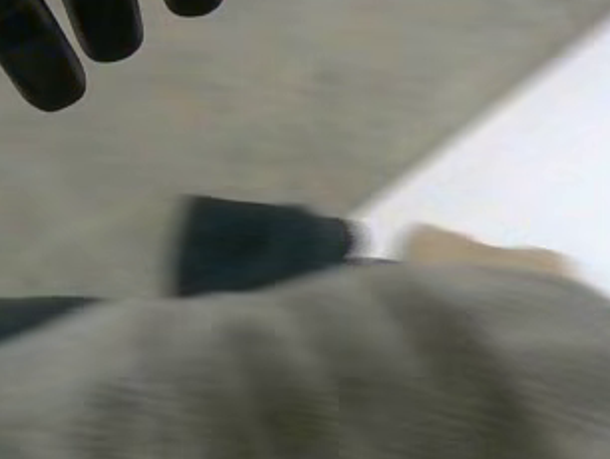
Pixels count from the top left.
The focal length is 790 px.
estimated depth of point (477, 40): 627 millimeters
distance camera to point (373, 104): 623 millimeters
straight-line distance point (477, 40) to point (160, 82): 249 millimeters
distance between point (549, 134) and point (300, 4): 206 millimeters
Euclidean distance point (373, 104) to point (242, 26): 117 millimeters
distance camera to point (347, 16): 602 millimeters
